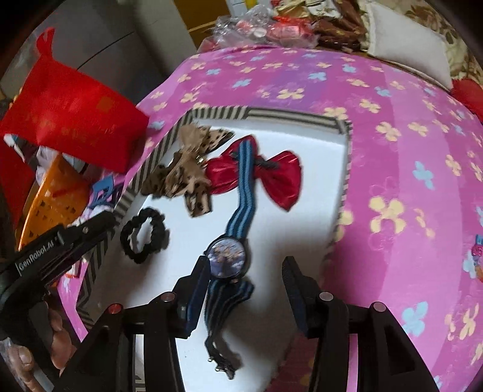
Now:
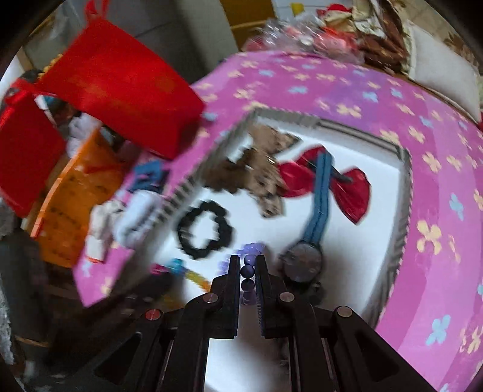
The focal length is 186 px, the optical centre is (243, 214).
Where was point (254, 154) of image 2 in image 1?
[181, 156]
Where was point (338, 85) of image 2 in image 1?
[284, 71]
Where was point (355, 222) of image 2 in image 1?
[286, 209]
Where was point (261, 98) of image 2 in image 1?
[203, 98]
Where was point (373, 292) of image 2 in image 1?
hidden
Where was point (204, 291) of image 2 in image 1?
[147, 292]
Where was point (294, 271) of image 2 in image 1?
[217, 267]
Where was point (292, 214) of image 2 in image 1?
[217, 209]
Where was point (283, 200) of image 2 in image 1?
[211, 196]
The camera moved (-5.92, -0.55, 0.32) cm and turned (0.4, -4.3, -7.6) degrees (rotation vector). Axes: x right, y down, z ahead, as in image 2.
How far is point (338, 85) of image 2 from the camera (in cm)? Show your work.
In image 1: (284, 71)
Lens distortion: too large to triangulate
Depth ≈ 29.5 cm
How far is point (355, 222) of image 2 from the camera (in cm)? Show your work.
In image 1: (286, 209)
Lens distortion: too large to triangulate
Depth ≈ 15.9 cm
